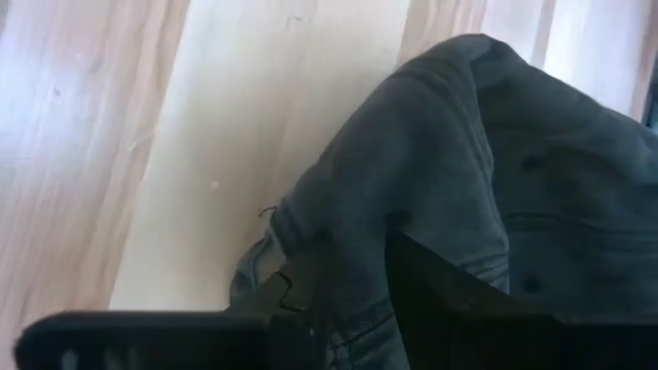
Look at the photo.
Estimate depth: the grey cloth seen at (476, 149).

around 0.127 meters

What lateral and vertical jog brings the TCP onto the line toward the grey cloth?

0.045 meters right, 0.026 meters up

